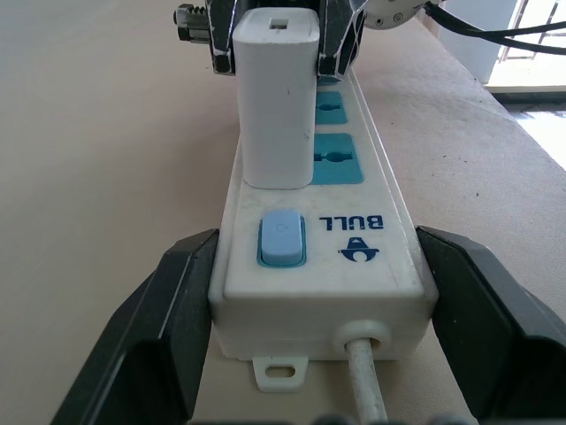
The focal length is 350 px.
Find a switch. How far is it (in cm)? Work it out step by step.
Position in the image: (281, 243)
Endpoints: (261, 238), (302, 238)
Apparent size = 302 - 261 = 41 px
Physical size ≈ 1.1 cm
Distance = focal length * physical size / apparent size = 350 * 1.1 / 41 = 9.4 cm
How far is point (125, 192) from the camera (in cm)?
16.8
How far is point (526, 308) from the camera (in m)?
0.06
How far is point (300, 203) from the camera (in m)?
0.11
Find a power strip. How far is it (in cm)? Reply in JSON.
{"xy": [363, 283], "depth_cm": 8.7}
